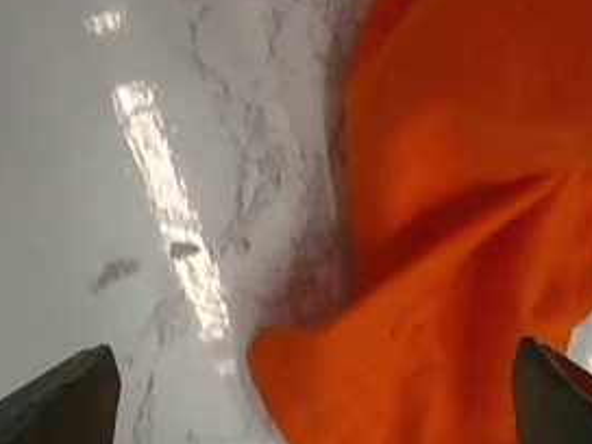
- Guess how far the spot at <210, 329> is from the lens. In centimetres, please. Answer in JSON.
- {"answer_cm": 25.2}
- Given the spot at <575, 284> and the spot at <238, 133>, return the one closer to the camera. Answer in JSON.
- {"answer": "spot at <238, 133>"}
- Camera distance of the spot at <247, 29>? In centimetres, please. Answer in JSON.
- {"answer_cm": 23.4}
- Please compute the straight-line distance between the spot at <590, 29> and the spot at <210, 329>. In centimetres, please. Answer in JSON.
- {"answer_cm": 13.3}
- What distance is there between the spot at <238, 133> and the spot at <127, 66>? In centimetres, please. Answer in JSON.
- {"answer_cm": 3.7}
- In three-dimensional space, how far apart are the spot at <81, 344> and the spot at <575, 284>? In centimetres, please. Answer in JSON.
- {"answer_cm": 17.1}
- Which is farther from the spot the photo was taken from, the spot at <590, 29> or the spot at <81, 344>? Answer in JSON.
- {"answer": "spot at <81, 344>"}
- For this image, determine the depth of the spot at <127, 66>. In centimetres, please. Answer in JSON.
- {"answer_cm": 21.9}
